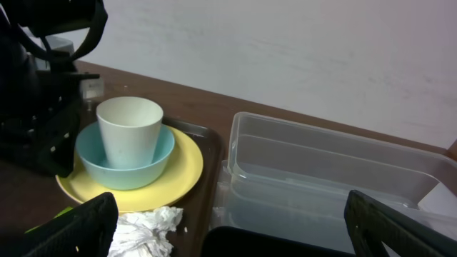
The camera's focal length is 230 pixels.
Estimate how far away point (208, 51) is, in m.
0.56
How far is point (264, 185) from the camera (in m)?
0.21
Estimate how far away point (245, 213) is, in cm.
24.6
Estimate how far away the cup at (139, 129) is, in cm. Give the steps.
Real size ≈ 7.0 cm
Endpoints: (102, 137), (160, 125)
Size in pixels = sqrt((160 - 102)^2 + (137 - 125)^2) = 59 px
Distance from the camera = focal length * real size / size in pixels = 230 * 7.0 / 59 = 27.3 cm
